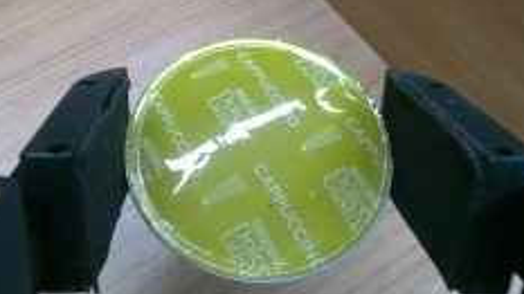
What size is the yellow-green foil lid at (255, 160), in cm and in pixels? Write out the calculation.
Real size ≈ 4.6 cm
Opposite edges: (127, 160), (390, 160)
Size in the image = 390 − 127 = 263 px
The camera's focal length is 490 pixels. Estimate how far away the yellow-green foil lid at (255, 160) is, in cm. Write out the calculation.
Depth = focal length × real size / size in the image = 490 × 4.6 / 263 = 8.6 cm
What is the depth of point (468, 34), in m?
0.15
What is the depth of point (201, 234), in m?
0.08
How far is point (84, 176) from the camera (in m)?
0.07
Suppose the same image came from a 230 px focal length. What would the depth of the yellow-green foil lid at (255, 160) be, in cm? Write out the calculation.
Depth = focal length × real size / size in the image = 230 × 4.6 / 263 = 4.0 cm
